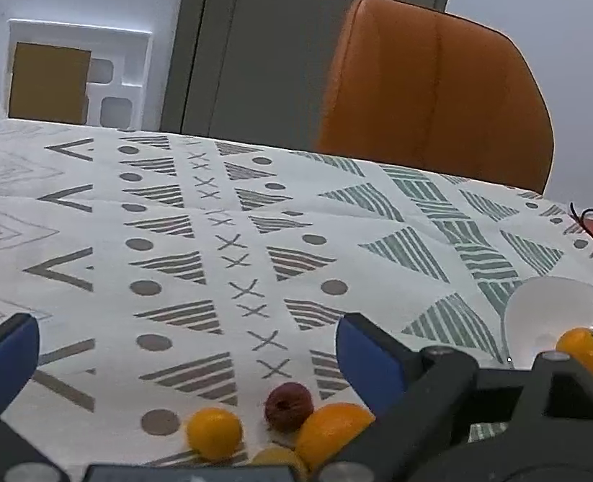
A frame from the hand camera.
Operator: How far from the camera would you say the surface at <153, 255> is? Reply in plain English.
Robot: Close to 13.2 inches.
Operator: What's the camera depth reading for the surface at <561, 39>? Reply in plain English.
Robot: Depth: 47.0 inches.
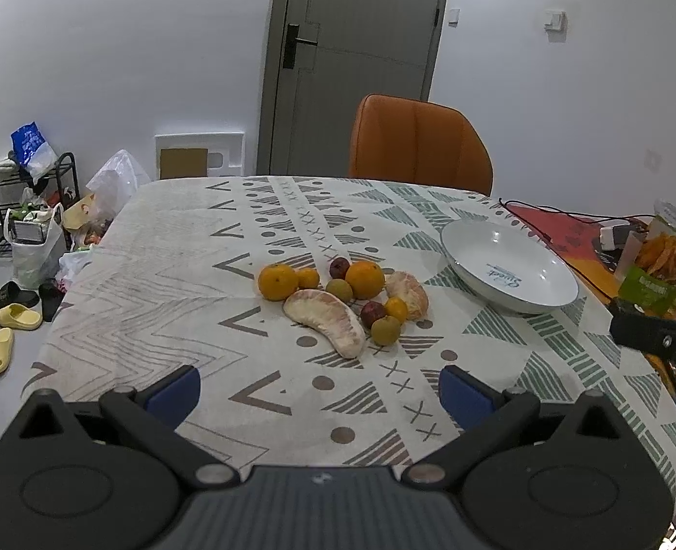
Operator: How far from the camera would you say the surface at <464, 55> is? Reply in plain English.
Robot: Close to 56.7 inches.
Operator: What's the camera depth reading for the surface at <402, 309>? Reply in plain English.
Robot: Depth: 13.7 inches.
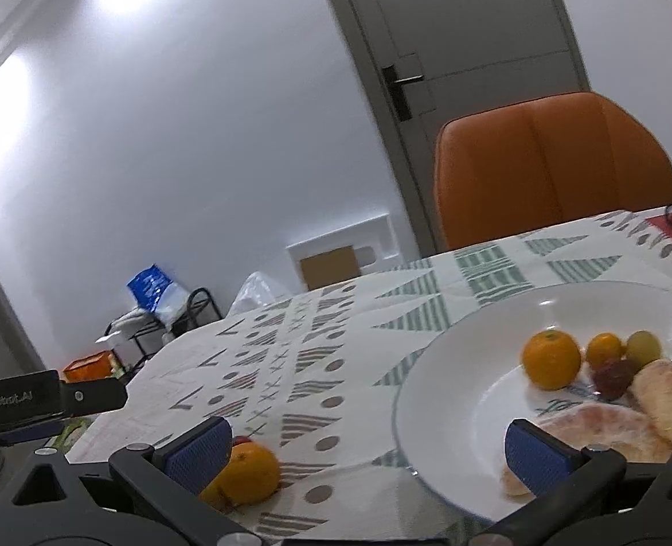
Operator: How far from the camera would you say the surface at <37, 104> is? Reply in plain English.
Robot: Close to 71.4 inches.
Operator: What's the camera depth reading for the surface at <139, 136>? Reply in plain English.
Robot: Depth: 70.9 inches.
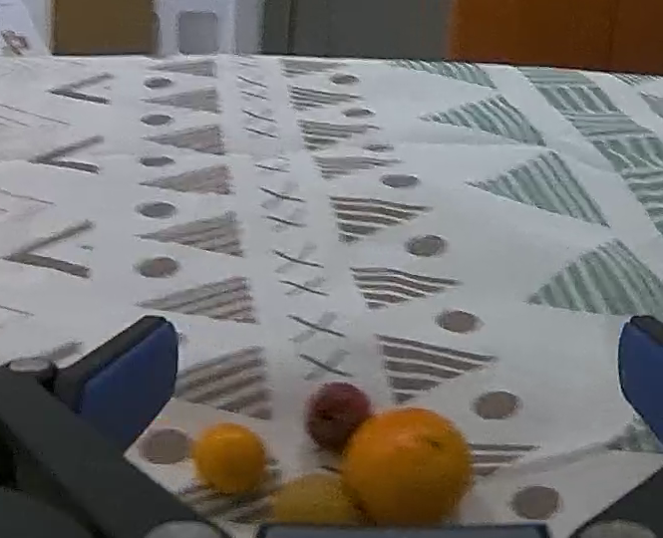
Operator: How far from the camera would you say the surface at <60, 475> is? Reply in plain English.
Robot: Close to 2.9 inches.
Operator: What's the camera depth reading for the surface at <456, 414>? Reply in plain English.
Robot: Depth: 10.9 inches.
